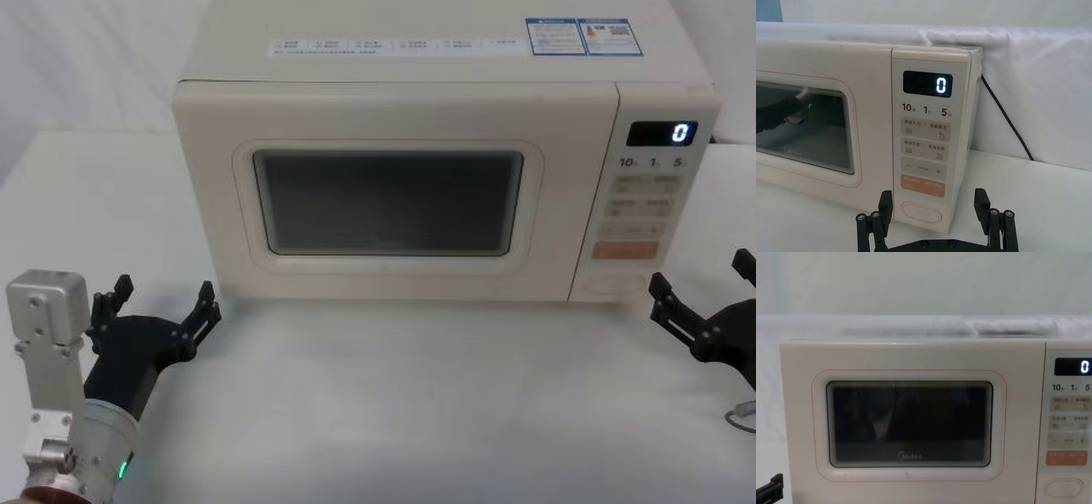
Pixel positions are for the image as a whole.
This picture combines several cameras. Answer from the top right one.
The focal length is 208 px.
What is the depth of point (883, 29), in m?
0.51
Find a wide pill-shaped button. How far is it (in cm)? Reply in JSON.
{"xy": [921, 211], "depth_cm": 28.3}
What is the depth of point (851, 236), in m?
0.30
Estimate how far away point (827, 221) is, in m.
0.32
